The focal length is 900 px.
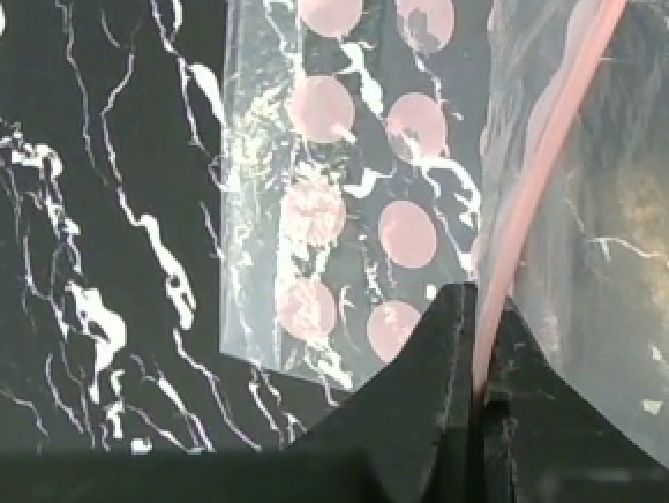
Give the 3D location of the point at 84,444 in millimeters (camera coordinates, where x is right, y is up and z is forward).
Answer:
(-118, -92, 465)

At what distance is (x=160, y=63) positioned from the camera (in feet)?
1.256

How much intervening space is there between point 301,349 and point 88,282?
0.116 metres

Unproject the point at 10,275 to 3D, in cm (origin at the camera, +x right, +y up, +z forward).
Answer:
(-15.2, -1.1, 46.5)

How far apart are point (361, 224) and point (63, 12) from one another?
0.544 ft

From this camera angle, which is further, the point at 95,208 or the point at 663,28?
the point at 95,208

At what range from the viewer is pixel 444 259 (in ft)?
1.091

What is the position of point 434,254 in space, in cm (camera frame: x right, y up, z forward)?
(3.8, -0.1, 33.4)

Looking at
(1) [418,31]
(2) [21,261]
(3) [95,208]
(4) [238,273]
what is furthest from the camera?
(2) [21,261]

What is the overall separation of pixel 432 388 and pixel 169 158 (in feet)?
1.010

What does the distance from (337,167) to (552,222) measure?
0.088 metres

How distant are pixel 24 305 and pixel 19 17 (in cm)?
13.7

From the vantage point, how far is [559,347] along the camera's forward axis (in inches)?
12.33

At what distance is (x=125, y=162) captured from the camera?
40.6 centimetres

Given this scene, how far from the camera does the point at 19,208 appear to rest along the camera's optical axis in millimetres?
449

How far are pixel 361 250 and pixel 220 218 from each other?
6.7cm

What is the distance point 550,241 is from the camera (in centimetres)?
30.5

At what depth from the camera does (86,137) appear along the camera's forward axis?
0.415m

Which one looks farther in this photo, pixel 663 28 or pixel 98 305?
pixel 98 305

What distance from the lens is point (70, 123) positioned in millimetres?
418

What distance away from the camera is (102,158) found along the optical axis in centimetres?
41.3

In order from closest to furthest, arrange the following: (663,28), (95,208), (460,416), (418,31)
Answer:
(460,416), (663,28), (418,31), (95,208)

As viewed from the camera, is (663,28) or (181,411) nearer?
(663,28)
